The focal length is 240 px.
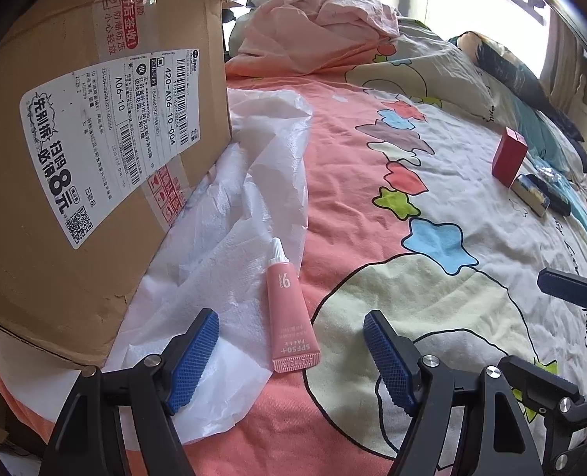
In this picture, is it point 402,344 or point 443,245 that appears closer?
point 402,344

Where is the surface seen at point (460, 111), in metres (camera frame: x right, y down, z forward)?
(0.364, -0.284, 0.376)

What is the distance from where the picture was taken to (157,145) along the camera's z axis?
119 millimetres

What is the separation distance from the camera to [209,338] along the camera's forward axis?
0.307 feet

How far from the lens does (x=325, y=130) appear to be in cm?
24.4

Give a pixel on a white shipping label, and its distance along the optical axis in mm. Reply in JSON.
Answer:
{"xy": [159, 112], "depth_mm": 109}

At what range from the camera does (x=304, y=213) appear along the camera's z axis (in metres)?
0.152

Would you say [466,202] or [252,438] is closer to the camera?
[252,438]

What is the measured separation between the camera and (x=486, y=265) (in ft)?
0.474

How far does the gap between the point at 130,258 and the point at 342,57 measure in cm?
50.9

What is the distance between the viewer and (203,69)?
133 millimetres

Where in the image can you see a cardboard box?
(85,178)

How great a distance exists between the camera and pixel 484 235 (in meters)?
0.162

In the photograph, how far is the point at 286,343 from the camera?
109mm

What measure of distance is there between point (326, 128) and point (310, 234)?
0.154 metres

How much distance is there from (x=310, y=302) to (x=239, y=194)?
0.274ft

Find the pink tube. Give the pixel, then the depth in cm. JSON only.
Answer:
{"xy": [290, 315], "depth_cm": 11.7}

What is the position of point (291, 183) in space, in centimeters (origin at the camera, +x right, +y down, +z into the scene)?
(-0.1, -3.6, 15.4)

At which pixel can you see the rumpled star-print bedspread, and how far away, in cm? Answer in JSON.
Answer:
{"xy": [436, 178], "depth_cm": 20.6}

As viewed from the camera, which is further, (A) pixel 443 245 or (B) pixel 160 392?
(A) pixel 443 245

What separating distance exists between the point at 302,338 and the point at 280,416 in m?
0.041
